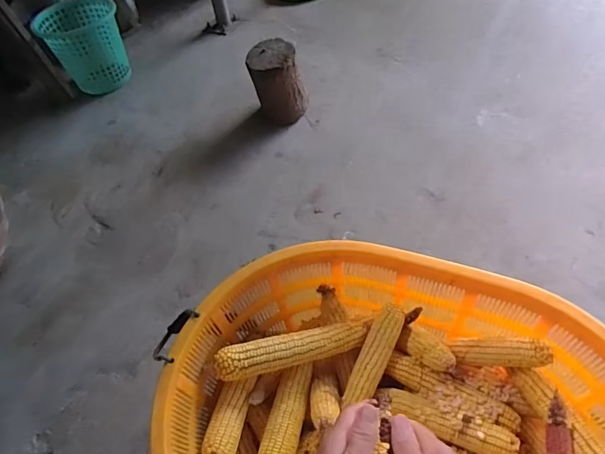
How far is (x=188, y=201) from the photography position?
1.22 m

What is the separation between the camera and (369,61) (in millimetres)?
1602

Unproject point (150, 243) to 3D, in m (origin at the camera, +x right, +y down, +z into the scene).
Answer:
(-0.413, 0.044, 1.163)

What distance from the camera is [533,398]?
24.96 inches

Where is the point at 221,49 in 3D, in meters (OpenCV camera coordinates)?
(-0.320, -0.700, 1.697)

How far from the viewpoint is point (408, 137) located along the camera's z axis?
133.1 centimetres

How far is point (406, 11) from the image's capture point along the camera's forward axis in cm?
177.6

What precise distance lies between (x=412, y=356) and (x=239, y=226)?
607mm

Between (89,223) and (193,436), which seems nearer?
(193,436)

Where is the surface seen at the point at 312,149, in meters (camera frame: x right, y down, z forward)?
(0.032, -0.237, 1.309)

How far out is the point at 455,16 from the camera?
5.625ft

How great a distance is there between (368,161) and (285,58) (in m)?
0.39

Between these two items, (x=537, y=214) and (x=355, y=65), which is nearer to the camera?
(x=537, y=214)

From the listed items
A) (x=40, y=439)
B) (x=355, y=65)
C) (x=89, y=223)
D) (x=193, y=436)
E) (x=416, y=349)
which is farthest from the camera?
(x=355, y=65)

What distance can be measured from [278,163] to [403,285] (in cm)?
67.1

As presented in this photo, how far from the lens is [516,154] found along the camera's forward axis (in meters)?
1.25

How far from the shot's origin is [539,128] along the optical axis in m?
1.30

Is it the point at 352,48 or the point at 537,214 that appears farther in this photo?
the point at 352,48

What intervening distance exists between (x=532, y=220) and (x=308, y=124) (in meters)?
0.71

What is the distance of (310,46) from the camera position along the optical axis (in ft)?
5.49

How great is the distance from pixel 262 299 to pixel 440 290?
28.7 cm

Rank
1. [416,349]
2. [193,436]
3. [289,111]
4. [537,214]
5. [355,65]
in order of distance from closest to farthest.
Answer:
[193,436] < [416,349] < [537,214] < [289,111] < [355,65]

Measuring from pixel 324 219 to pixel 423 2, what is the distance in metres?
1.23
